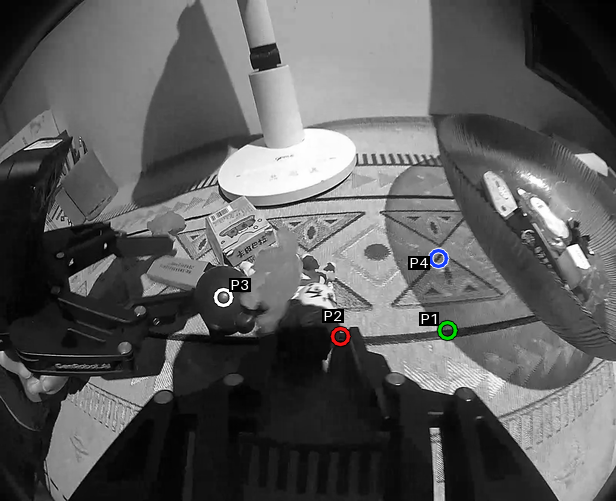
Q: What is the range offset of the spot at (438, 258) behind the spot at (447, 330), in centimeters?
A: Depth difference is 3.0 centimetres.
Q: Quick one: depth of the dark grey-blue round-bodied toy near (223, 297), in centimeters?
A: Somewhere near 12.2 centimetres.
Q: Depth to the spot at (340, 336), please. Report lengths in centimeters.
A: It's roughly 13.2 centimetres from the lens.
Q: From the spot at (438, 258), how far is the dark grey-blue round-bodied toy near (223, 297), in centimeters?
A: It comes to 14.4 centimetres.
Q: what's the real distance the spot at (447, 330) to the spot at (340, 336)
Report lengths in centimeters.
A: About 6.5 centimetres, straight-line.
